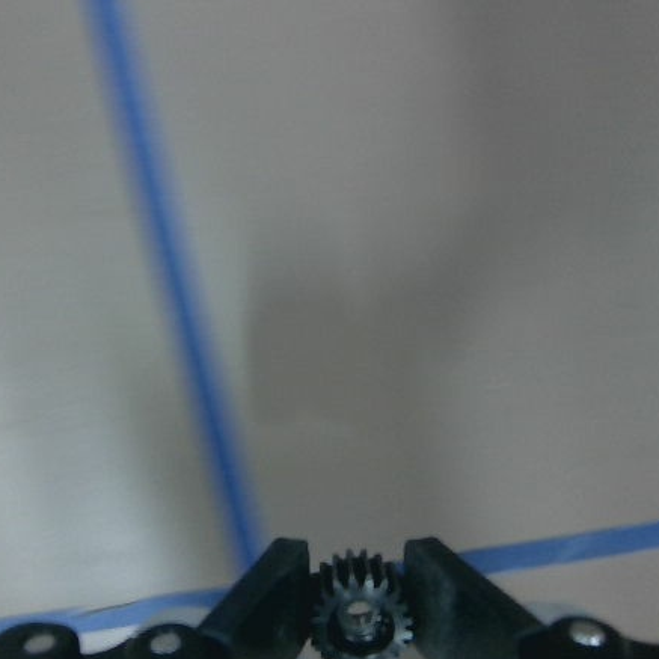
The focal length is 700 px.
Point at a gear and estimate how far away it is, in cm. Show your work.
Position in the image: (361, 619)
Edge pixels: (314, 611), (407, 611)
Size in pixels = 407 − 314 = 93 px
Physical size ≈ 1.7 cm
Depth = focal length × physical size / size in pixels = 700 × 1.7 / 93 = 12.8 cm
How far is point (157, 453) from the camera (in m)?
0.221
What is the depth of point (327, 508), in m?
0.225
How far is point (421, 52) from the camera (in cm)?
19.7
